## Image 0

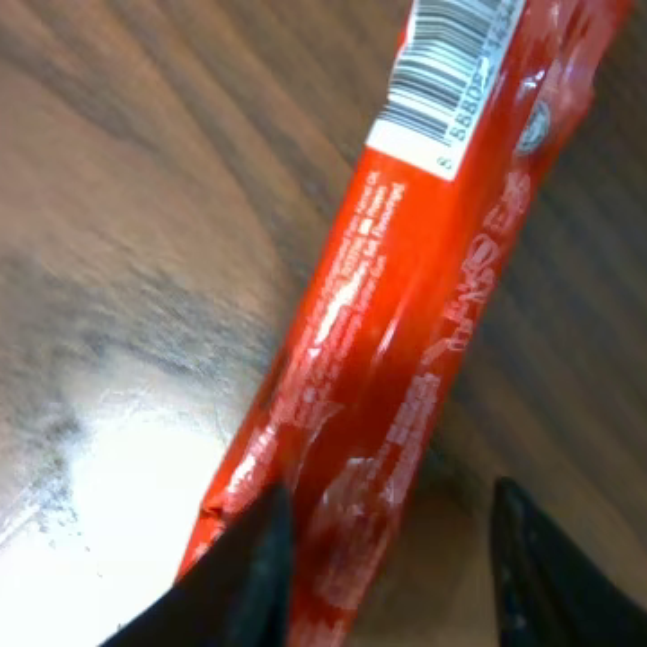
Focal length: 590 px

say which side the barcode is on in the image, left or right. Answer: right
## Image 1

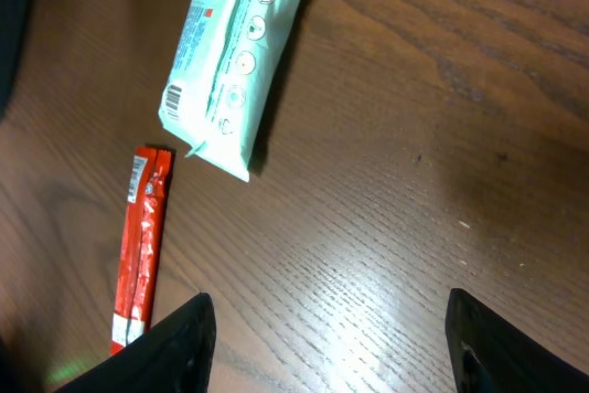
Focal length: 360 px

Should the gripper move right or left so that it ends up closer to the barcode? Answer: left
